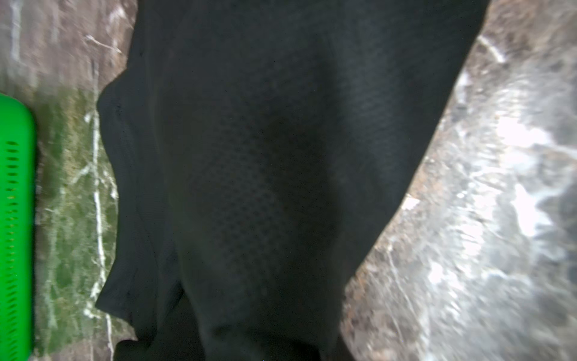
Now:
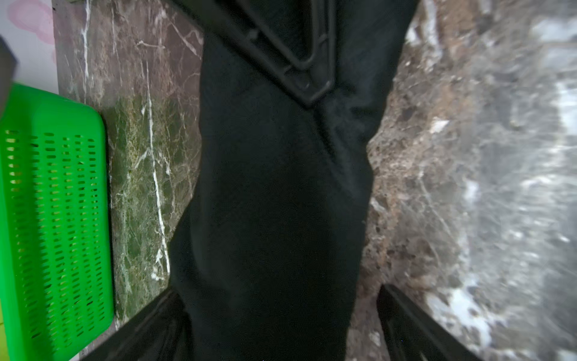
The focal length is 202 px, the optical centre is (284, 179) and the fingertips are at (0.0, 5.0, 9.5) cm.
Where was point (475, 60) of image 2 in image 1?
[448, 146]
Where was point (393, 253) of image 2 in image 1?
[358, 324]
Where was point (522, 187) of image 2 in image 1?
[481, 278]
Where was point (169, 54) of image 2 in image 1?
[125, 61]
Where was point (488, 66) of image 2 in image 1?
[459, 154]
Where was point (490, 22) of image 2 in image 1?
[464, 113]
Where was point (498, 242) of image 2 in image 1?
[456, 326]
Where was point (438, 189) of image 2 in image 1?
[405, 265]
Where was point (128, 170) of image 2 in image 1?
[62, 183]
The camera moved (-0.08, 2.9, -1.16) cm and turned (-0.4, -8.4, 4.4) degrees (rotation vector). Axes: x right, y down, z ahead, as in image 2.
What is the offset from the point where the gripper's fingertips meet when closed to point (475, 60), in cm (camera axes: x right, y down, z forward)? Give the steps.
In image 1: (448, 146)
Lens distortion: small, but non-square pixels can throw off triangulation
Depth by eye ~ 8.9 cm
Right of the camera ~ 8.4 cm
Down from the camera ~ -4.9 cm
Offset = (right, down, depth) - fingertips = (8.4, -4.9, 8.9) - (0.0, 5.0, 9.5) = (8.4, -9.9, -0.6) cm
Between the fingers? no
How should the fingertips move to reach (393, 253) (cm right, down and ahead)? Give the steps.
In image 1: (358, 324)
Lens distortion: small
With the camera's turn undone = (358, 324) rotated by (0.4, 8.4, -4.4) degrees = (405, 325)
Shift in y = 325 - 253 = 72 px
Pixels from centre = 325 - 179 = 146 px
Depth = (focal length * move down - pixels from centre * move ahead) / shift = (202 * 2.9 - 146 * (-1.16)) / 72 = (585.8 - (-169.36)) / 72 = 755.16 / 72 = 10.5 cm
Right of the camera ~ 5.7 cm
Down from the camera ~ 3.6 cm
Offset = (right, down, depth) - fingertips = (5.7, 3.6, 10.5) - (0.0, 5.0, 9.5) = (5.7, -1.4, 1.0) cm
Between the fingers? no
